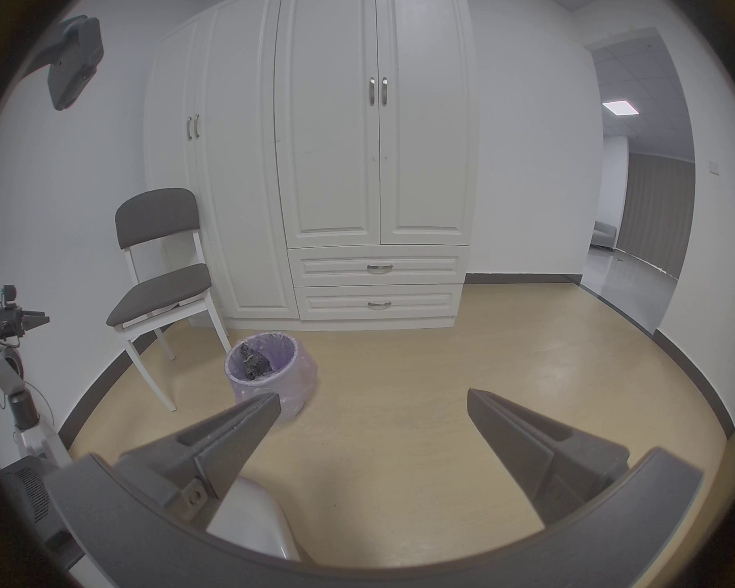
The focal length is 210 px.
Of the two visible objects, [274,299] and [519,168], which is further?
[519,168]

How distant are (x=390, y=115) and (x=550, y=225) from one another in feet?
5.101

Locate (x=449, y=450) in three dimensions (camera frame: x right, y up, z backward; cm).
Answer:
(24.5, -47.0, -50.2)

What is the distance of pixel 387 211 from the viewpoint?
0.778 meters

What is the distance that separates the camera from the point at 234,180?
0.696 metres

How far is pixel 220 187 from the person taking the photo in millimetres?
704

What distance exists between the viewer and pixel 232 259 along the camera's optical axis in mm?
858

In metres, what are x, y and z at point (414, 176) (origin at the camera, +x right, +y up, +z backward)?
(0.178, 0.449, -0.712)

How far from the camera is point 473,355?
2.804 ft

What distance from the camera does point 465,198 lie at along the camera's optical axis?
0.743 meters

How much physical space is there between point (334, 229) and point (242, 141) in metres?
0.536

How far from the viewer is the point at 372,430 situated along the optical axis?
58.0 cm

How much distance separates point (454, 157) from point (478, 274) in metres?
1.044

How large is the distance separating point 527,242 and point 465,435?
1527 mm

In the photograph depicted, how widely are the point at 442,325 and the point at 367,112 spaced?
1.017 m

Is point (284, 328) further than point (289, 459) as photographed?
Yes

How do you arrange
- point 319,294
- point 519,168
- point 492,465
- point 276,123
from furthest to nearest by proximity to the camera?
point 519,168 > point 319,294 > point 276,123 > point 492,465

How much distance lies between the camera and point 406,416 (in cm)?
62.4

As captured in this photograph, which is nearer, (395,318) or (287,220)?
(287,220)

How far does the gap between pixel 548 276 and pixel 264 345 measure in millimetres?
2202

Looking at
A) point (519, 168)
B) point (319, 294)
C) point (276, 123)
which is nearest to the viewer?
point (276, 123)

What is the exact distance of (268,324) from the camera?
3.407 ft

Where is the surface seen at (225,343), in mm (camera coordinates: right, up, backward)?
(-532, -184, -667)
